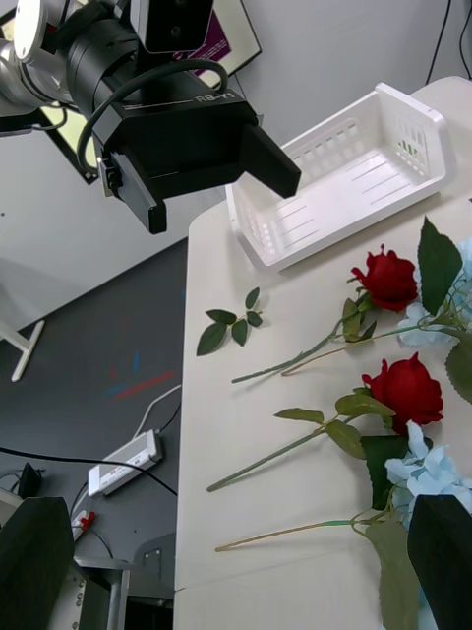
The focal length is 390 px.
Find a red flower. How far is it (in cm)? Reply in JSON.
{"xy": [410, 390], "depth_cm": 39.2}
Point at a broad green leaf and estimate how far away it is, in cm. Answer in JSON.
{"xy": [440, 261], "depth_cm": 40.2}
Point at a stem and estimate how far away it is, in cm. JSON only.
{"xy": [397, 331], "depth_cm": 49.6}
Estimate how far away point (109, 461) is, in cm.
157.2
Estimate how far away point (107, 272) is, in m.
2.996
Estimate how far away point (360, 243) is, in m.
0.666
